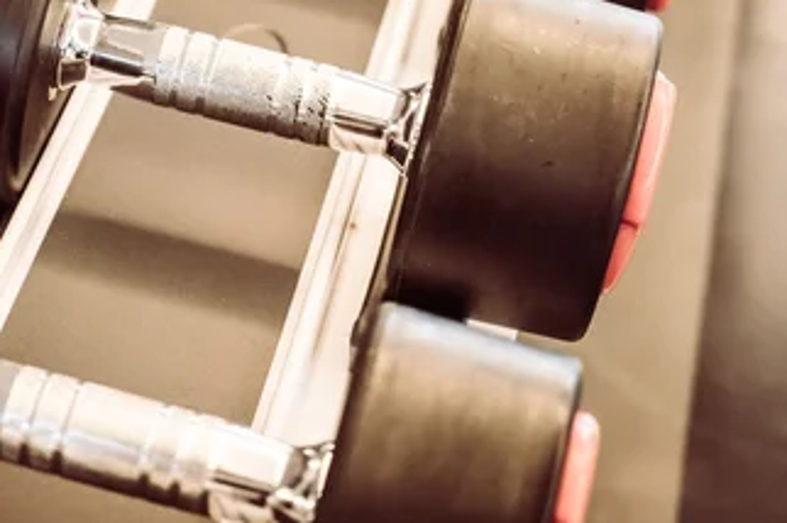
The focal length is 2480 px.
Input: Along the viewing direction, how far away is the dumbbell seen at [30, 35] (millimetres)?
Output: 922
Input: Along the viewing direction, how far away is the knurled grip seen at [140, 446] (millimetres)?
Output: 864
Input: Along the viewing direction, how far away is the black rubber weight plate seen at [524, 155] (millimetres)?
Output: 895
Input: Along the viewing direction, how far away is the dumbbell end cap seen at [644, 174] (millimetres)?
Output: 914
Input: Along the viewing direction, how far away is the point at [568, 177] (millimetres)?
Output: 896
